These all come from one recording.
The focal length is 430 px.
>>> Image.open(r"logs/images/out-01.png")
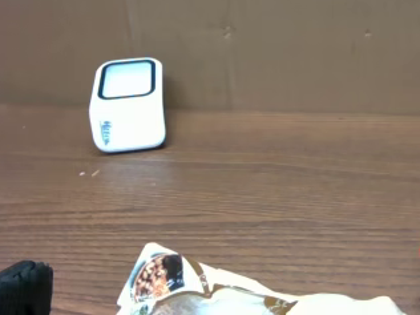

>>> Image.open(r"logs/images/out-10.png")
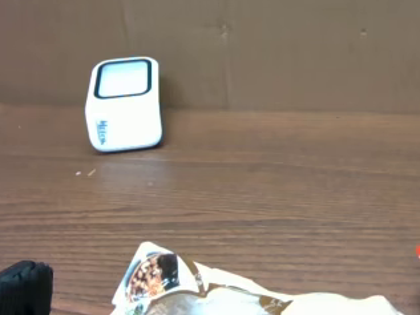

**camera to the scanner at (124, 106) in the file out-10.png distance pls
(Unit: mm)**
Close to 524 millimeters.

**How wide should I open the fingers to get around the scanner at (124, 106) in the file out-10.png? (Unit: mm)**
Just about 89 millimeters.

